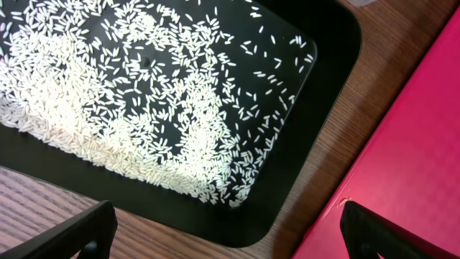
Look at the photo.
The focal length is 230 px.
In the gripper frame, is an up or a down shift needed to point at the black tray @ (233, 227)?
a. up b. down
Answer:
b
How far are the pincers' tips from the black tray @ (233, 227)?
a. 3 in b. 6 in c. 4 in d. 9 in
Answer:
c
